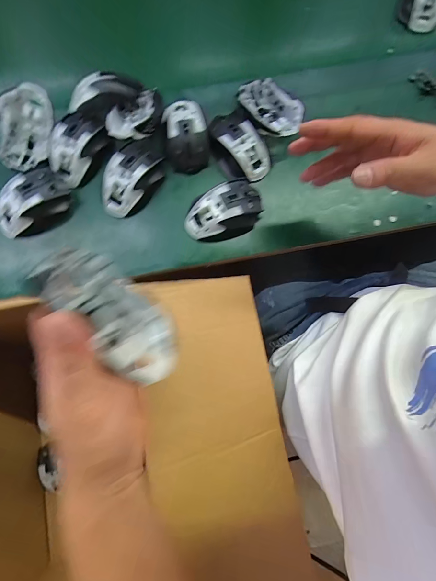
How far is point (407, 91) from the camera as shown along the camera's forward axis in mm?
445

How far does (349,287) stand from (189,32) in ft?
1.894

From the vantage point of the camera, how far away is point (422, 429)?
0.183 metres

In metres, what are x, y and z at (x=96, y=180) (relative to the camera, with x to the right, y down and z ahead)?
(-0.181, -0.163, 0.406)

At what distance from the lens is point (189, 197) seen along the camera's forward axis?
43.2 cm

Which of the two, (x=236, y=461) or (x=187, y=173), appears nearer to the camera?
(x=236, y=461)

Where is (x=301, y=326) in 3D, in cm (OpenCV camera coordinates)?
(14.3, 6.2, 47.1)

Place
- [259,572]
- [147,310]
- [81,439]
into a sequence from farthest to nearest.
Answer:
[259,572] → [147,310] → [81,439]

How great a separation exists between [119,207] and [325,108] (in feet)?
1.185

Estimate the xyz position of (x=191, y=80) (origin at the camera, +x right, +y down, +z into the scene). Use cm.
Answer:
(-7.0, -55.7, 72.3)

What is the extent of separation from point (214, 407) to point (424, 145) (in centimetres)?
34.8

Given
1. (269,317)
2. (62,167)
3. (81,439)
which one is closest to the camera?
(81,439)

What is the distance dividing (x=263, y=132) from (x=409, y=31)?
0.972 feet

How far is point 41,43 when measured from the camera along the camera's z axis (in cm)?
81.8

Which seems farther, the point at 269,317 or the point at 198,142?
the point at 269,317

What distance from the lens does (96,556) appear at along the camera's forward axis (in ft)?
0.583

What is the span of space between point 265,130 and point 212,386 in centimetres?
36.7

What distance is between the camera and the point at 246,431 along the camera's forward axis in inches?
13.62

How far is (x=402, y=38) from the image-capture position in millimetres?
438

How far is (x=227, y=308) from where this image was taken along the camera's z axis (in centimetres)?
37.6

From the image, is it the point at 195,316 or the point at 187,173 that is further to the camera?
the point at 187,173

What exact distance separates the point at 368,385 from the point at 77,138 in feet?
1.560

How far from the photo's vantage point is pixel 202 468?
30.9cm
